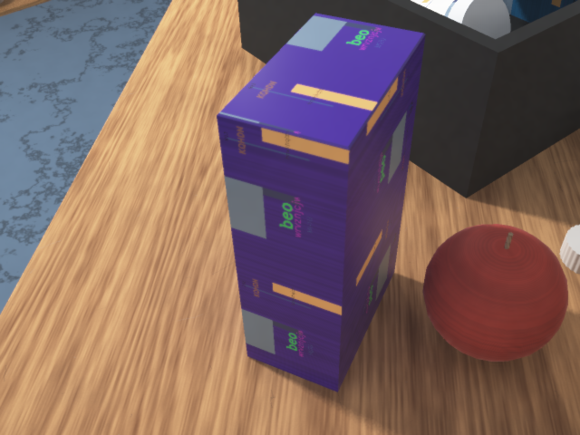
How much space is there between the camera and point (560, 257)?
422 millimetres

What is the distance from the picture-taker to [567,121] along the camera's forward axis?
1.658 feet

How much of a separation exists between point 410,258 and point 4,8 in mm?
2154

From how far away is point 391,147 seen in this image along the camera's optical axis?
0.30 metres

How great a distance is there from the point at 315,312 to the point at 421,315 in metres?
0.11

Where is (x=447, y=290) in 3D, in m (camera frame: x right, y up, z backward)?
(0.084, -0.039, -0.334)

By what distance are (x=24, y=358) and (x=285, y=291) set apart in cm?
17.6

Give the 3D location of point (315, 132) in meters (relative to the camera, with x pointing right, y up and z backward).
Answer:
(0.010, 0.033, -0.242)

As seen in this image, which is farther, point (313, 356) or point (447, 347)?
point (447, 347)

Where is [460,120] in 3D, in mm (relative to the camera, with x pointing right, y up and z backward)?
(119, 67, -437)

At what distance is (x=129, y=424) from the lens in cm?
34.2

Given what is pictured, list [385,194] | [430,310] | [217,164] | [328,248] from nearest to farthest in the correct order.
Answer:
[328,248], [385,194], [430,310], [217,164]

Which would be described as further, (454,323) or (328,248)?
(454,323)

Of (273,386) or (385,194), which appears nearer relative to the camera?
(385,194)

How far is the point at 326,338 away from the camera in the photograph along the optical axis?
322mm

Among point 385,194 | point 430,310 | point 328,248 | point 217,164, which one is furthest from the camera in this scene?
point 217,164

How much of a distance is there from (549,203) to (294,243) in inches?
10.24

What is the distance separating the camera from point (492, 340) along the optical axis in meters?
0.33

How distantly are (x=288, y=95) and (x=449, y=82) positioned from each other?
0.672 ft

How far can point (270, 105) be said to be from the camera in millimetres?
257

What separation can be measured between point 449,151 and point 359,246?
0.635 ft

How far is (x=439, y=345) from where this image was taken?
373 millimetres

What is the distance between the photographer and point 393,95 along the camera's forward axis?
0.28m
